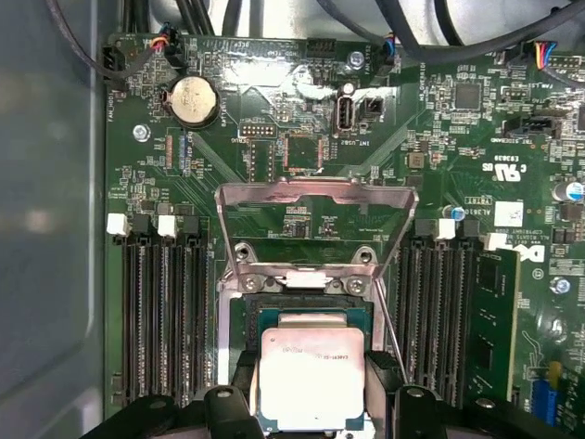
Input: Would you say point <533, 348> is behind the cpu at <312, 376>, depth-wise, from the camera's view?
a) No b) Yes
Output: b
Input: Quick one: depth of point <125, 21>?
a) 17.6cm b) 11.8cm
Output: a
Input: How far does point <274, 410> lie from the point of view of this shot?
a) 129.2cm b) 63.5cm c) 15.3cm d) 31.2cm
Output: c
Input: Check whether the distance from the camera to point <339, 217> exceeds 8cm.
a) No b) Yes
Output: b
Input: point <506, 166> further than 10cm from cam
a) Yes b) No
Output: a
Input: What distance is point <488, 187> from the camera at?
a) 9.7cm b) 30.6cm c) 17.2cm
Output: c
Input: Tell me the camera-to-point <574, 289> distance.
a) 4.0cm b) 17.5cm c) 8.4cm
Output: b
